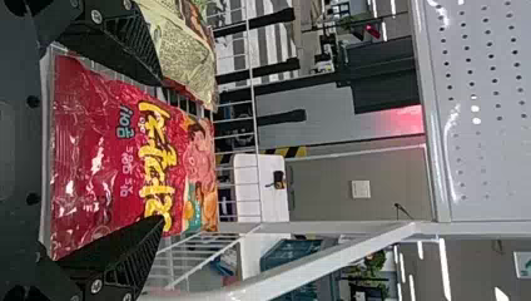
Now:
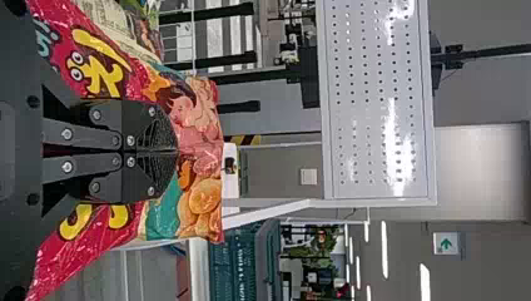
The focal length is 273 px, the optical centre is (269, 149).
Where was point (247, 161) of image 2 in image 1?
[292, 175]
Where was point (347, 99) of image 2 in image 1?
[462, 83]
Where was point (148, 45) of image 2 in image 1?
[199, 31]
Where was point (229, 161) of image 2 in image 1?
[278, 175]
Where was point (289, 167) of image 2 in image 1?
[339, 179]
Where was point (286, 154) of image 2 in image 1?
[333, 166]
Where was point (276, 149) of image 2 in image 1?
[322, 161]
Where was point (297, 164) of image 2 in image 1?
[347, 176]
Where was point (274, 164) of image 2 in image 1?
[322, 177]
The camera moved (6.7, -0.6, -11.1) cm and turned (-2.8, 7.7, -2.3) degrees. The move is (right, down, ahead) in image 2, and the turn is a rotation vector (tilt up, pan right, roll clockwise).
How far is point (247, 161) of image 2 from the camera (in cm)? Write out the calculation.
In image 1: (292, 175)
Lens distortion: small
Corrected for the turn = (292, 175) rotated by (2.8, -7.7, 2.3) degrees = (254, 162)
Shift in x = 254 − 247 = 7 px, too small to triangulate
Depth ≈ 225.4 cm
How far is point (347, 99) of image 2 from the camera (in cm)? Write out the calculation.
In image 1: (462, 83)
Lens distortion: small
Corrected for the turn = (462, 83) rotated by (2.8, -7.7, 2.3) degrees = (416, 81)
Shift in x = 416 − 347 = 69 px
Pixels from centre = 416 − 269 = 147 px
Depth = (focal length × move right − pixels from centre × move ahead) ÷ shift = (273 × 6.7 − 147 × (-11.1)) ÷ 69 = (1829.1 − (-1631.7)) ÷ 69 = 3460.8 ÷ 69 = 50.2 cm
